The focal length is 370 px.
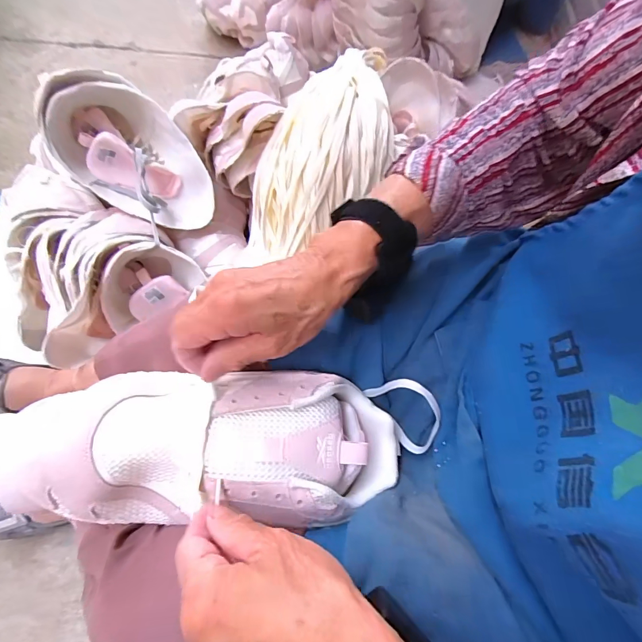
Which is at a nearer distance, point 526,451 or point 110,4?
point 526,451

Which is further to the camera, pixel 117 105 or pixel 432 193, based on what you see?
pixel 117 105

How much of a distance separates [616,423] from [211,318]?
232 mm

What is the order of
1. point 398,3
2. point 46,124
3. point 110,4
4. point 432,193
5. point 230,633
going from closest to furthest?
point 230,633 < point 432,193 < point 46,124 < point 398,3 < point 110,4

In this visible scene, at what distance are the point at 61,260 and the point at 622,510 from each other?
0.689 metres

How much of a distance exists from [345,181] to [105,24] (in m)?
1.145

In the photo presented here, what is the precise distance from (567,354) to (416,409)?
13.4 cm

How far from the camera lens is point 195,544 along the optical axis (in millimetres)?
196

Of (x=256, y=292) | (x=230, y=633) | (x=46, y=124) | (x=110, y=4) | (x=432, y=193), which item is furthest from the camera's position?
(x=110, y=4)

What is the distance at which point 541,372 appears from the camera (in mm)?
245

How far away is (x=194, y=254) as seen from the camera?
62.1cm

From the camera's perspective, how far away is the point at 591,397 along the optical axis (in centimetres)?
21.4

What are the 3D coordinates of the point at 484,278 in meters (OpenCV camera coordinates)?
(0.146, -0.038, 0.326)

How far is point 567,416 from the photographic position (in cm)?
22.1

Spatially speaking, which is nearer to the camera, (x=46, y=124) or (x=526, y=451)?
(x=526, y=451)

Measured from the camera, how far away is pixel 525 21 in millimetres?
1137

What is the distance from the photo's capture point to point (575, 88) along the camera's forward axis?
0.742ft

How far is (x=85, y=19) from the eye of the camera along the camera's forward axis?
107.5 cm

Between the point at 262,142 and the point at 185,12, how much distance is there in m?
1.056

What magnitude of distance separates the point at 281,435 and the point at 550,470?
166 mm

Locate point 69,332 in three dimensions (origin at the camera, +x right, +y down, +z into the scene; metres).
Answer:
(-0.347, 0.015, 0.504)

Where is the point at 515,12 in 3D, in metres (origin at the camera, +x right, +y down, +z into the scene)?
(0.591, -0.936, 1.110)

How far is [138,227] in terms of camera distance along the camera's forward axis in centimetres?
56.8
